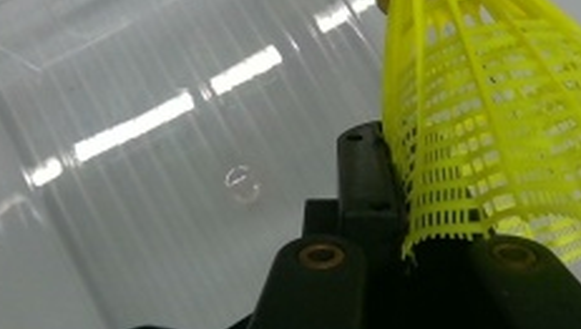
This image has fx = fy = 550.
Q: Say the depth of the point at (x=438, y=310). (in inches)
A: 3.2 in
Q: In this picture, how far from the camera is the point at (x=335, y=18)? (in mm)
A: 231 mm
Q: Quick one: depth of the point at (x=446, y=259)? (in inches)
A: 3.1 in
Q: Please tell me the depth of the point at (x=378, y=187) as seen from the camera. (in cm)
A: 8.7 cm
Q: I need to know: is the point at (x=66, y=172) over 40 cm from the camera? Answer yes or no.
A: no
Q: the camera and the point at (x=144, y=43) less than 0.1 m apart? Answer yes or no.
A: no
